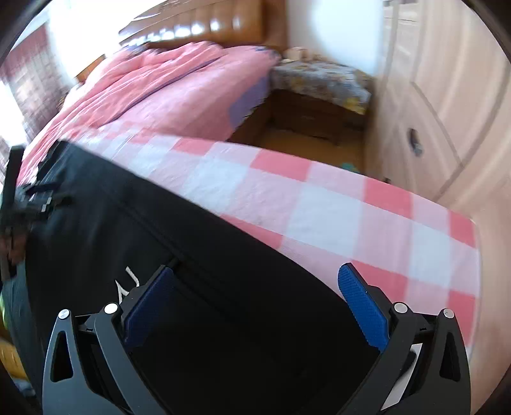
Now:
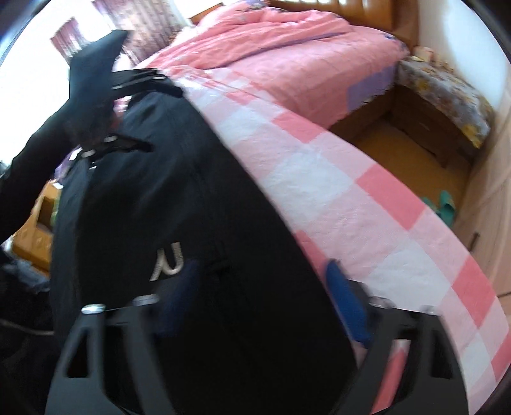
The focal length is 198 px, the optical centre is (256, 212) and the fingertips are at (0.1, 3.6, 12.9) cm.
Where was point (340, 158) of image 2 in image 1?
[233, 156]
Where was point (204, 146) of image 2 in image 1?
[124, 183]
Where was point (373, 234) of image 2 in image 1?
[278, 194]
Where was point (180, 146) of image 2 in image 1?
[103, 191]
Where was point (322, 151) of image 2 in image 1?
[217, 156]
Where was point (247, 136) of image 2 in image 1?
[156, 166]
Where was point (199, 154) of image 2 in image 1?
[122, 191]
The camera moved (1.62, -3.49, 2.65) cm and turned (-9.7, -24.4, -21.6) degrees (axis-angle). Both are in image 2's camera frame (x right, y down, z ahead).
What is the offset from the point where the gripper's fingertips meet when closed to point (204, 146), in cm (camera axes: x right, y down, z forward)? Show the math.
Same point in image 1: (124, 183)
Lens distortion: too large to triangulate
Depth ~ 19.1 cm
Right of the camera ~ -5.4 cm
Down from the camera ~ -6.8 cm
From the fingertips = (right, down, depth) - fingertips = (-5.4, -6.8, 19.1) - (0.1, 3.6, 12.9) = (-5.5, -10.4, 6.2) cm
Between the fingers? no
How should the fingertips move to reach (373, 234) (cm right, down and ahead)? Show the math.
Same point in image 1: (278, 194)
Lens distortion: large, but it has little effect on this depth
Corrected for the turn = (278, 194) rotated by (9.7, 24.4, 21.6) degrees = (388, 183)
Disparity in y = 183 - 234 = -51 px
Pixels from centre = 183 - 212 = -29 px
Depth = (focal length * move down - pixels from centre * move ahead) / disparity = (198 * (-3.49) - (-29) * 2.65) / (-51) = (-691.02 - (-76.85)) / (-51) = -614.17 / (-51) = 12.0 cm
Right of the camera ~ 8.1 cm
Down from the camera ~ 1.6 cm
From the fingertips = (right, down, depth) - fingertips = (8.1, 1.6, 12.0) - (0.1, 3.6, 12.9) = (8.0, -2.0, -0.9) cm
Between the fingers? no
